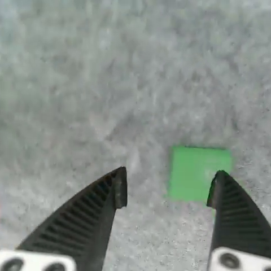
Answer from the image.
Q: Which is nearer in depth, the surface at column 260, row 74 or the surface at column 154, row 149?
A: the surface at column 260, row 74
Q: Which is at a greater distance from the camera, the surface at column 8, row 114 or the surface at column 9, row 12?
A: the surface at column 8, row 114
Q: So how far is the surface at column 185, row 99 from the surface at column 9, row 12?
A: 10.8 centimeters
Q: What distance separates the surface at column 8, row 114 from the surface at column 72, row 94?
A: 4.4 centimeters
